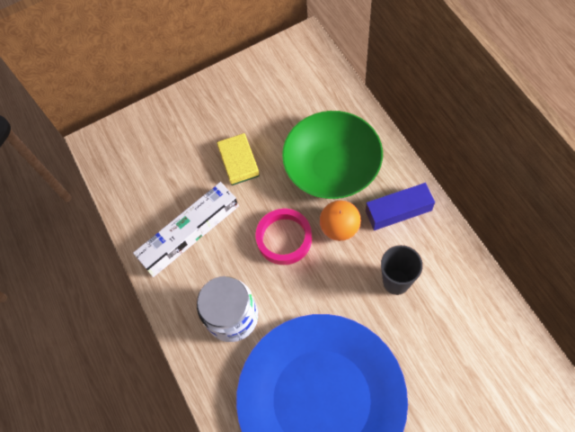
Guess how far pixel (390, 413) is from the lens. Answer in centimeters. About 96.1 centimetres.
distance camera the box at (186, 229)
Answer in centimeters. About 108.3 centimetres.
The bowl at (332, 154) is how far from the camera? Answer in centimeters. About 115.9 centimetres.
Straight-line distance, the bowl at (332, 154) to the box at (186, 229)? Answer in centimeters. About 30.5 centimetres.
